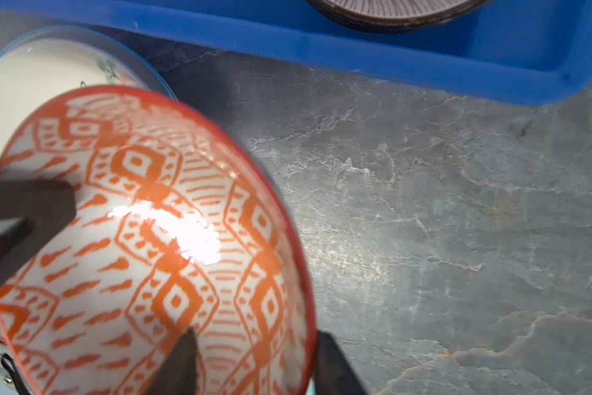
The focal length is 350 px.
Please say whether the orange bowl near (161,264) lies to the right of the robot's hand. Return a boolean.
False
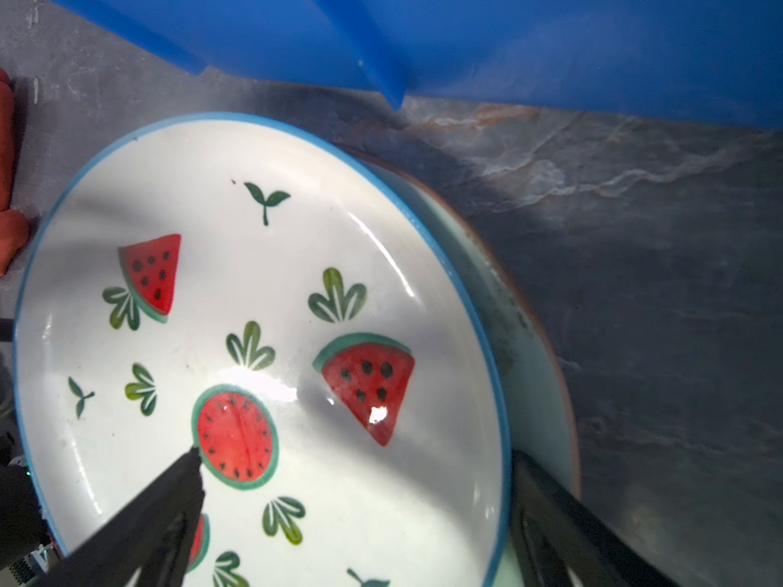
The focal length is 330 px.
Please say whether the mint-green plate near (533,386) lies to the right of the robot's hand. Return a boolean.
True
